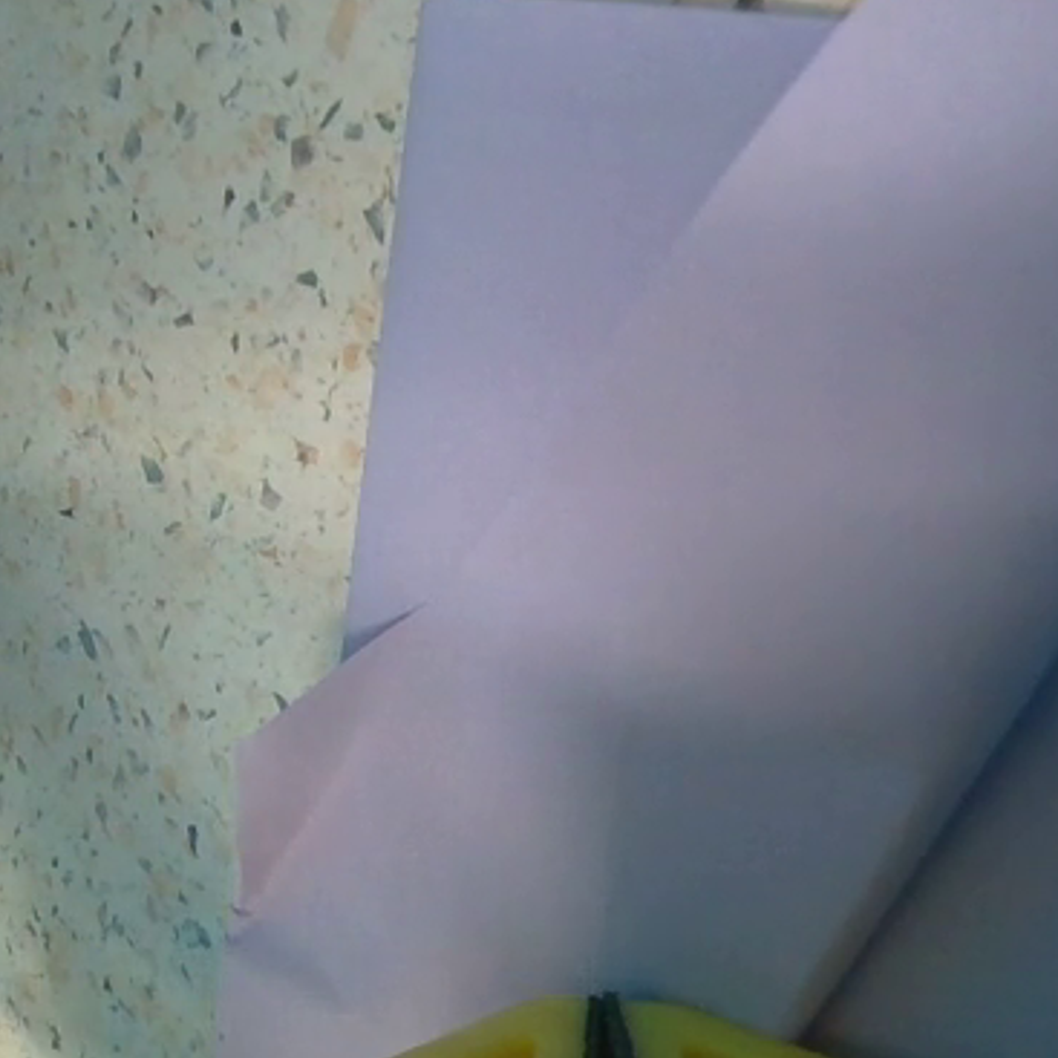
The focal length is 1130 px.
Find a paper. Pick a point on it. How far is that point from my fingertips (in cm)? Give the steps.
Where the fingertips would meet: at (612, 1056), depth ≈ 9.3 cm
Paper: at (652, 753), depth ≈ 8.3 cm
Forward = object depth - fingertip depth = 8.3 - 9.3 = -1.0 cm
Right of the fingertips ≈ 0.3 cm
Down from the fingertips ≈ -2.6 cm
Straight-line distance = √(forward² + right² + down²) = √((-1.0)² + 0.3² + (-2.6)²) = 2.8 cm
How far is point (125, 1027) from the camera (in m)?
0.146
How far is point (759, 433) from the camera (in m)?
0.074
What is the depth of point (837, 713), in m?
0.073
